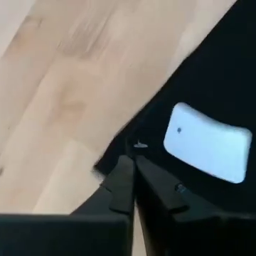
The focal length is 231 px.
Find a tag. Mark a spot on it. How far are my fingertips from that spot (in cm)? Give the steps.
Where the fingertips would meet: at (133, 170), depth ~ 11.0 cm
Tag: at (208, 142), depth ~ 17.6 cm
Ahead = object depth - fingertip depth = 17.6 - 11.0 = 6.6 cm
Right of the fingertips ~ 6.4 cm
Down from the fingertips ~ -1.0 cm
Total distance = sqrt(ahead**2 + right**2 + down**2) = sqrt(6.6**2 + 6.4**2 + (-1.0)**2) = 9.2 cm
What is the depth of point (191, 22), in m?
0.206
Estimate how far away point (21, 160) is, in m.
0.196
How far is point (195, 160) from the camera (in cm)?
17.5
